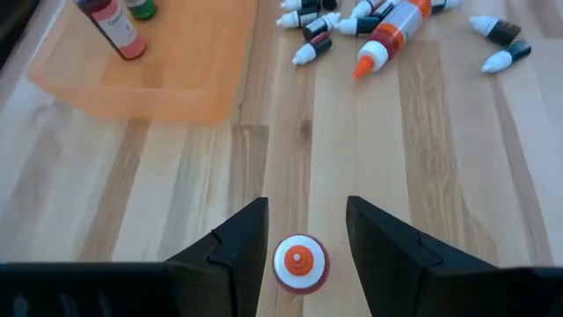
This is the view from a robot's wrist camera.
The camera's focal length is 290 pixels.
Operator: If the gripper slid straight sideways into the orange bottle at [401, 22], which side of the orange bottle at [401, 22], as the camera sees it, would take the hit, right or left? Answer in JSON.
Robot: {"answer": "left"}
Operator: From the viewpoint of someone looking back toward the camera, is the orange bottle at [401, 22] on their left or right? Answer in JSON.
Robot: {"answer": "left"}
